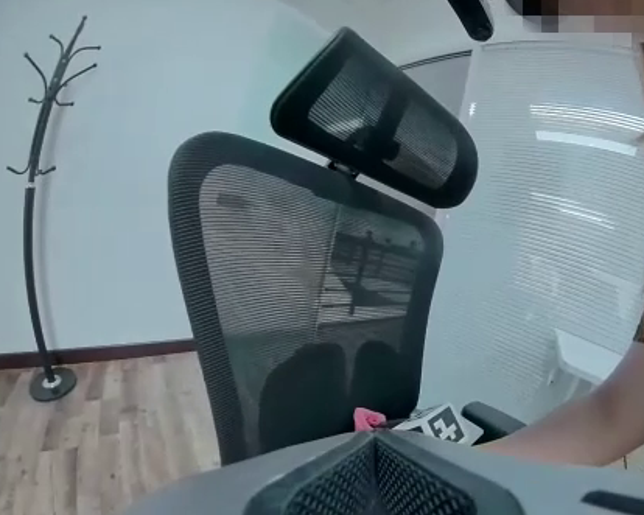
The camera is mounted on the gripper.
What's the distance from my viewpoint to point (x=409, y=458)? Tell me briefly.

Its depth is about 62 mm.

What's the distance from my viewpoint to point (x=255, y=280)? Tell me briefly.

Its depth is about 325 mm.

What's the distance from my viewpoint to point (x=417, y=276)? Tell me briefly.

Its depth is about 499 mm.

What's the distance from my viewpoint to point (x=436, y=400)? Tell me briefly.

Its depth is about 1048 mm.

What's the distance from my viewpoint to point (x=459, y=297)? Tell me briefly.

Its depth is about 1051 mm.

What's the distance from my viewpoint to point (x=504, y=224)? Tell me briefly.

Its depth is about 926 mm.

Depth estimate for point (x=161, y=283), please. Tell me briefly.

That's 1323 mm.

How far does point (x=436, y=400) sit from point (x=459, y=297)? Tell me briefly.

Somewhere around 611 mm.

